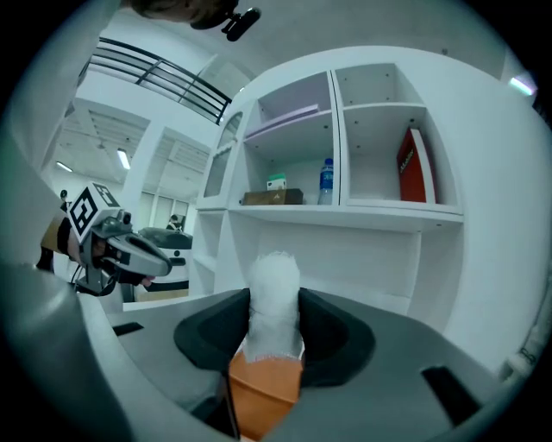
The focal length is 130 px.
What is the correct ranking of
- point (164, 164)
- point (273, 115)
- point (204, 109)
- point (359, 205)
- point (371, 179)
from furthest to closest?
point (164, 164)
point (204, 109)
point (273, 115)
point (371, 179)
point (359, 205)

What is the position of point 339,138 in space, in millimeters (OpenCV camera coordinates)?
(171, -227, 300)

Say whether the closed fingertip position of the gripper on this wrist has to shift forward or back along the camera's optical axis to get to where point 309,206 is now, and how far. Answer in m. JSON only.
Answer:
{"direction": "forward", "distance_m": 0.215}

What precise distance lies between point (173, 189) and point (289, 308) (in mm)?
5250

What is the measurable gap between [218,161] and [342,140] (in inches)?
23.52

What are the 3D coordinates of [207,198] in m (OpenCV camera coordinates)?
(-0.348, -0.113, 0.598)

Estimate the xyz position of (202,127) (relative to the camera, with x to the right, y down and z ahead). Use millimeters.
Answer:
(-1193, -1504, 1631)

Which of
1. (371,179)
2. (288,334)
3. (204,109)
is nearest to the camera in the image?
(288,334)

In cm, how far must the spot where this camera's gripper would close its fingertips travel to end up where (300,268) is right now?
53.8

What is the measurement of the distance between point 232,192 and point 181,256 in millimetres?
877

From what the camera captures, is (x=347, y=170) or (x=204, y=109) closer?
(x=347, y=170)

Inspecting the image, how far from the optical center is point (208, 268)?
0.517m

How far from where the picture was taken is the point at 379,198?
427mm

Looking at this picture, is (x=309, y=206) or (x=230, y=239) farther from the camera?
(x=230, y=239)

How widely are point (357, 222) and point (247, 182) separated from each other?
18.95 inches

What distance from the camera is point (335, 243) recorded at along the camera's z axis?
0.525 meters

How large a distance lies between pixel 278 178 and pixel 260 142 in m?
0.226

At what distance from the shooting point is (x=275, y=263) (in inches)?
3.93

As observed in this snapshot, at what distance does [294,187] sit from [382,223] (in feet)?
1.444

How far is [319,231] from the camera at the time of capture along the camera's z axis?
573mm

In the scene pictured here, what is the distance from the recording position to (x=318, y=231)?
57.6cm

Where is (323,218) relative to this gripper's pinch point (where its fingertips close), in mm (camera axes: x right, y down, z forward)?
(157, -61, 294)

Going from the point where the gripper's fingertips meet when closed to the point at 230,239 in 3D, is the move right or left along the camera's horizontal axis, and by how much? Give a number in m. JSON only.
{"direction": "left", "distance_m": 0.188}

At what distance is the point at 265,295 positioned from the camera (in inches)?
3.64

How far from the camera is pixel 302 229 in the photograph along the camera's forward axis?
2.056 ft

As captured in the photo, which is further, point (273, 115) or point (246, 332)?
point (273, 115)

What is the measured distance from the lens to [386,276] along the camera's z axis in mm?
381
